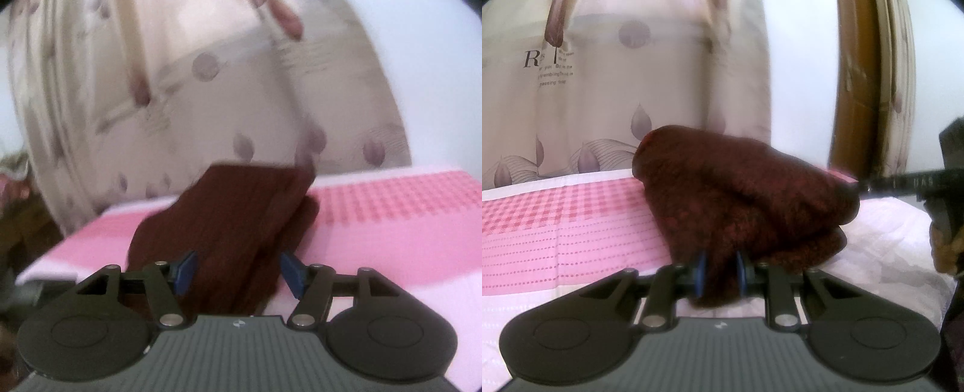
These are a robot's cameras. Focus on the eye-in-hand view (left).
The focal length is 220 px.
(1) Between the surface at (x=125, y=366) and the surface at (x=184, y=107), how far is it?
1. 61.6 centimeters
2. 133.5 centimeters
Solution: 1
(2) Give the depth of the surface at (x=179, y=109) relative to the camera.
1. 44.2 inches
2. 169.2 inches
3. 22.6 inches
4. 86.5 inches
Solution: 3
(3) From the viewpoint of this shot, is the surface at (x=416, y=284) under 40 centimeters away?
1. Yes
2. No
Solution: 1
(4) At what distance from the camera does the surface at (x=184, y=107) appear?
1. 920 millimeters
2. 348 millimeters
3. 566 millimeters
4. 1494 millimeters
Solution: 3
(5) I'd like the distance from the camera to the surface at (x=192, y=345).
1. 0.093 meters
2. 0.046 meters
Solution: 2
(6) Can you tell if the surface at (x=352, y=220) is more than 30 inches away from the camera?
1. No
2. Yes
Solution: 1
